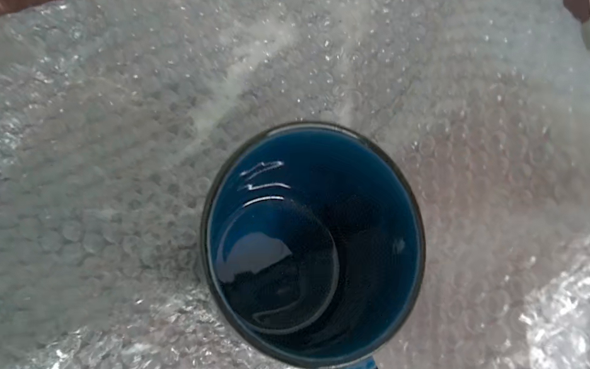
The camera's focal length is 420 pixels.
Question: Which sits in front relative to the camera, pixel (11,156) or pixel (161,74)? Use a full sentence.
Answer: In the comparison between pixel (11,156) and pixel (161,74), the closer to the camera is pixel (11,156).

Question: For this image, is the mug at pixel (314,248) less than 54 centimeters away from the camera?
Answer: yes

Question: Give the depth of pixel (278,9) relative to the camera. Use a full sentence.
Answer: The distance between the camera and pixel (278,9) comes out to 28.4 centimeters.

Question: Range to pixel (266,143)? Use a full sentence.
Answer: Along the camera's viewing axis, pixel (266,143) is 16.4 centimeters out.

Question: Distance of pixel (219,158) relative to the mug at pixel (314,248)? Use a full sentence.
Answer: The distance separating the mug at pixel (314,248) and pixel (219,158) is roughly 7.3 centimeters.

Question: From the camera's point of view, which is nearer: pixel (219,158) or pixel (119,316)? Use a full sentence.
Answer: Between pixel (219,158) and pixel (119,316), the one closer to the camera is pixel (119,316).

Question: Give me the depth of pixel (339,265). Use a full sentence.
Answer: From the lens, pixel (339,265) is about 23.8 centimeters away.

